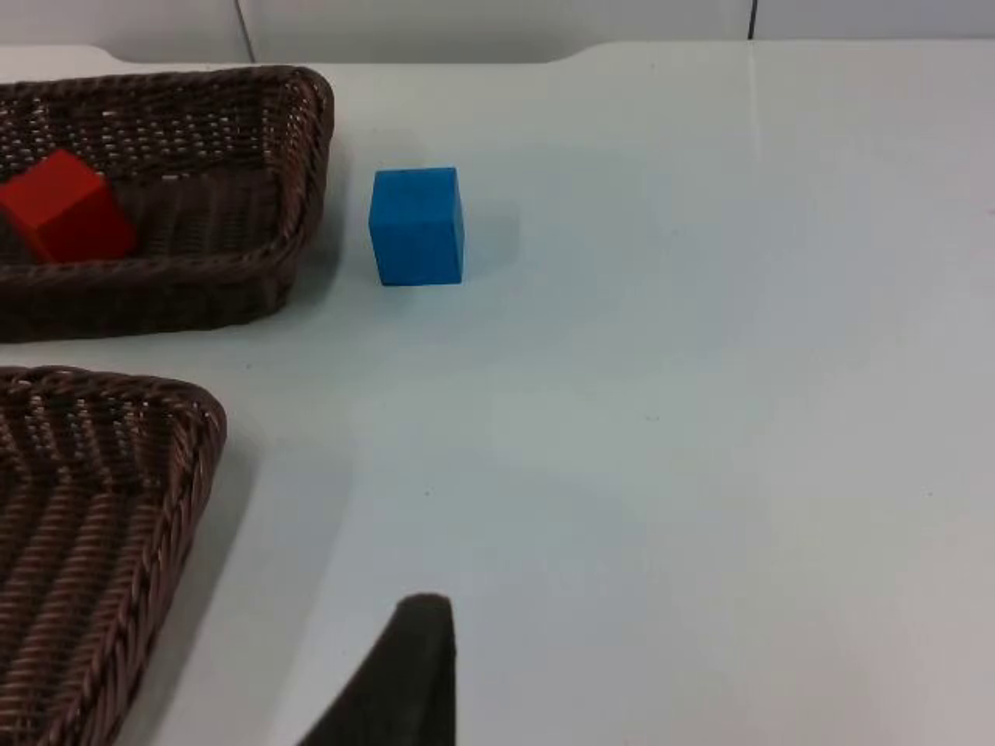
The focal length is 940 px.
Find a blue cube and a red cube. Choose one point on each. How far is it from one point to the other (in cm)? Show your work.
Blue cube: at (415, 210), depth: about 53.8 cm
Red cube: at (59, 205), depth: about 53.2 cm
Gap in the image plane: about 19.7 cm
Depth gap = 53.8 - 53.2 = 0.6 cm
Distance = sqrt(gap in the image plane^2 + depth gap^2) = sqrt(19.7^2 + 0.6^2) = 19.7 cm
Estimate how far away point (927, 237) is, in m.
0.57
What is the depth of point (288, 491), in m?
0.48
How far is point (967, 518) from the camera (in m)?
0.44
